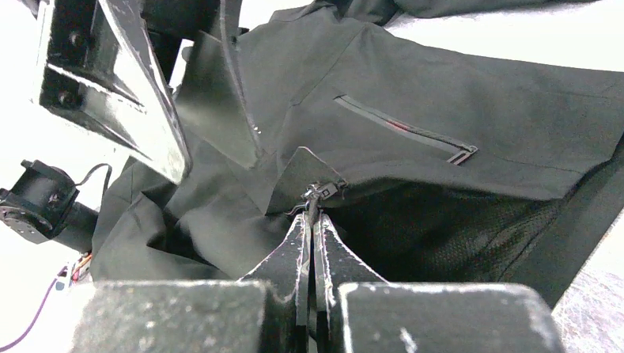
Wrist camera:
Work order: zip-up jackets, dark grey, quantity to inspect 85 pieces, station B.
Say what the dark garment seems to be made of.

It seems to be made of woven fabric, with mesh on the inside.

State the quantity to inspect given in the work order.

85 pieces

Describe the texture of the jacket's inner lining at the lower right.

The lining has a fine mesh-like texture.

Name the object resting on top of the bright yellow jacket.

The jacket is not yellow; it is black or dark grey.

From the camera, how far is the point at (x=470, y=251), in cm? Tell me briefly.

Approximately 23.2 cm.

The point at (x=591, y=180) — depth, in cm? Tell me briefly.

I'd estimate 22.5 cm.

